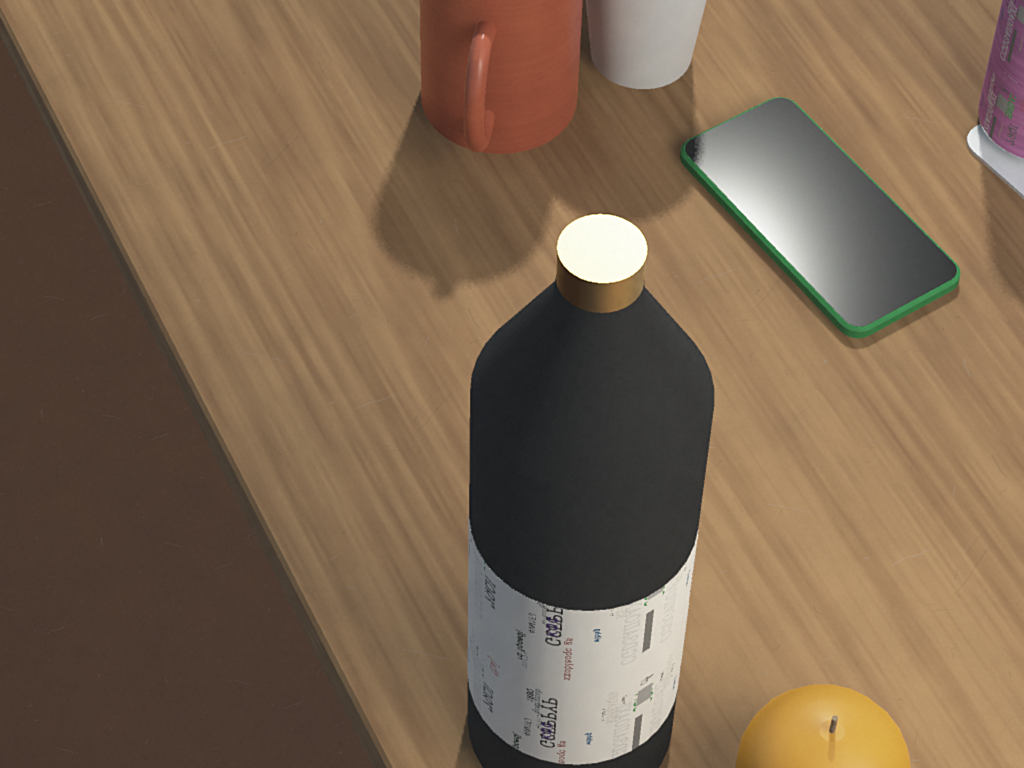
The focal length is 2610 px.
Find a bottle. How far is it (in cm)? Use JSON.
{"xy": [583, 514], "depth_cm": 92.4}
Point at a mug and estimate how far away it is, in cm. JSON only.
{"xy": [500, 70], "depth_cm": 127.6}
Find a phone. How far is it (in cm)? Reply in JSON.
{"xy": [820, 217], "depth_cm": 129.0}
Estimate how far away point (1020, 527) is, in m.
1.189
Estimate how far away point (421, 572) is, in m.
1.168
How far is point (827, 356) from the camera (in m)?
1.248
